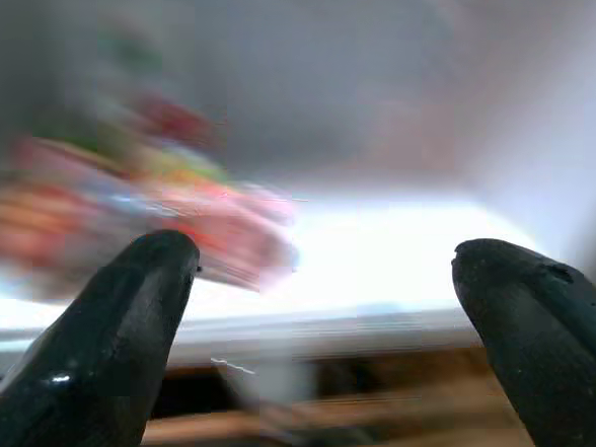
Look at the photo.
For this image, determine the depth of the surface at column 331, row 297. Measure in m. ~0.247 meters
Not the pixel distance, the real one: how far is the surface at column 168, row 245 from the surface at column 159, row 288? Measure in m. ~0.013 meters
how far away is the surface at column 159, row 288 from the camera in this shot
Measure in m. ~0.077 meters
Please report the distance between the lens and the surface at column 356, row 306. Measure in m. ~0.245 meters
